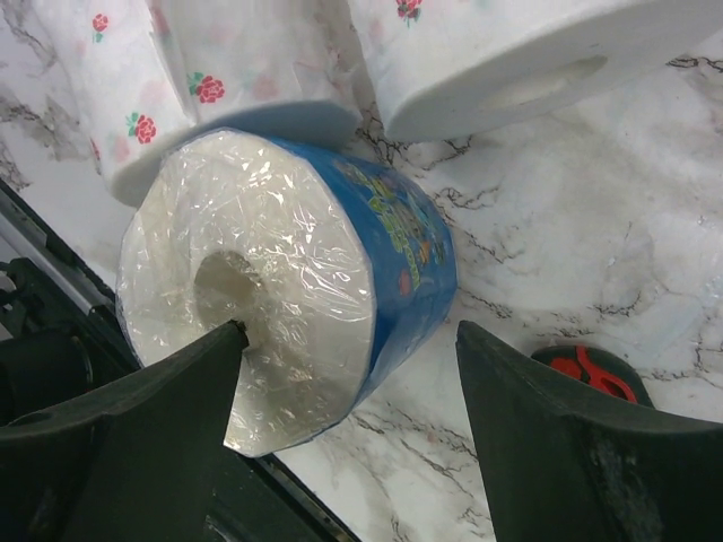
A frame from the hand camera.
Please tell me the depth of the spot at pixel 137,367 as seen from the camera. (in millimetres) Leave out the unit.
338
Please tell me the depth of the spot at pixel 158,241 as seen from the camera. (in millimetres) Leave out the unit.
161
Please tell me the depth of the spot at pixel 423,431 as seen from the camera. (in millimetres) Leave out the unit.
244
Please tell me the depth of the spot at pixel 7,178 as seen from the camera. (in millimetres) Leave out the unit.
364
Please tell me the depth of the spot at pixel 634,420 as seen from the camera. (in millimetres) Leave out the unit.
64
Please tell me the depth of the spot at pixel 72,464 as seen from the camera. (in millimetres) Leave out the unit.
63
